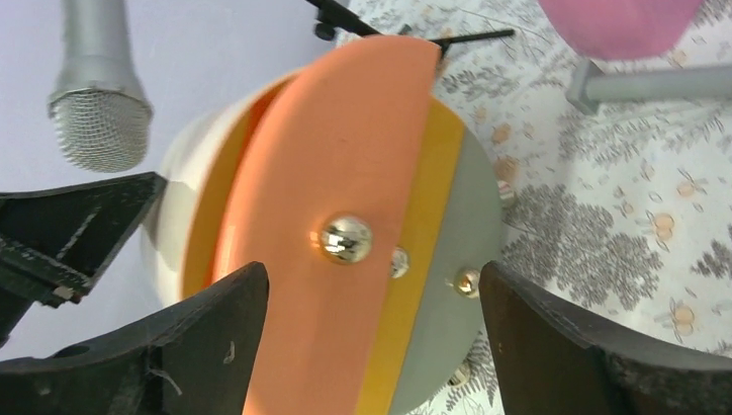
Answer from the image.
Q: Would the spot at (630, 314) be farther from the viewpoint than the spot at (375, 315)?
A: yes
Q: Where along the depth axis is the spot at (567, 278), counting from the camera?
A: approximately 31.9 cm
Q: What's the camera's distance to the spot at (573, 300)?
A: approximately 31.1 cm
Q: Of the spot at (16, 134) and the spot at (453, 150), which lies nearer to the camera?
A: the spot at (453, 150)
